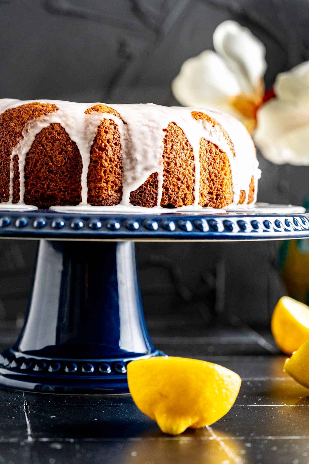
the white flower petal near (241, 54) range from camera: 80 centimetres
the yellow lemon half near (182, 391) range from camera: 53 centimetres
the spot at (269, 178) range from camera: 88 centimetres
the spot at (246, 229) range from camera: 53 centimetres
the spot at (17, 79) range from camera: 84 centimetres
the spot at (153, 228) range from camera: 51 centimetres
